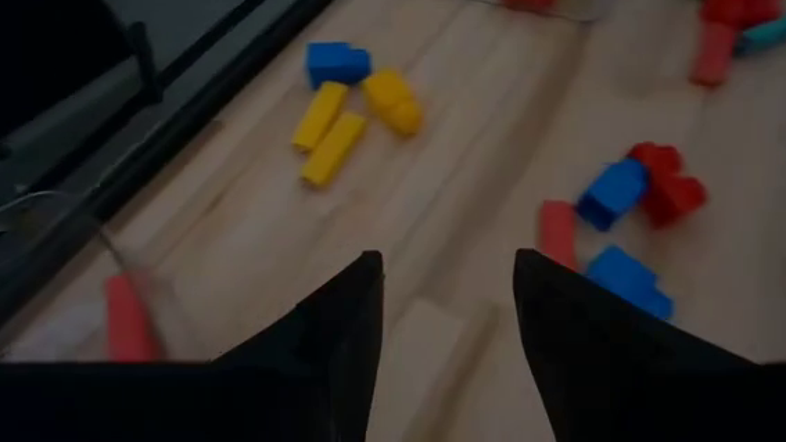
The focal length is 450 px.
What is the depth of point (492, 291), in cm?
33.5
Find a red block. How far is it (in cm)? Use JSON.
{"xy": [556, 211], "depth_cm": 35.0}
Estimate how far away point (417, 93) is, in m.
0.430
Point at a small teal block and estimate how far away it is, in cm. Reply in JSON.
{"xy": [772, 33], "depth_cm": 42.8}
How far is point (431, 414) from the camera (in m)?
0.296
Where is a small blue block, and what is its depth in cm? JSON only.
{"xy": [614, 191], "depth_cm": 33.7}
